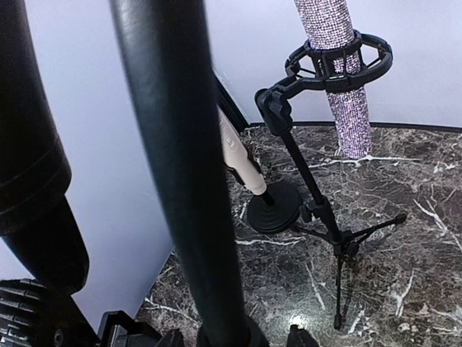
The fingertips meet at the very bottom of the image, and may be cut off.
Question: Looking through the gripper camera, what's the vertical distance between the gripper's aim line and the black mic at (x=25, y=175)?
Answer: Looks like 7.1 centimeters up.

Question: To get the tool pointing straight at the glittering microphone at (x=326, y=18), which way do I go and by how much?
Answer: Jog 7.0 centimeters right and 13.5 centimeters up.

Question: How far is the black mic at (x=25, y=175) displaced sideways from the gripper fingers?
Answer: Roughly 4.5 centimeters left.

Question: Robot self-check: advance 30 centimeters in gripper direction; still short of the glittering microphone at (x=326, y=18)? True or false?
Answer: False

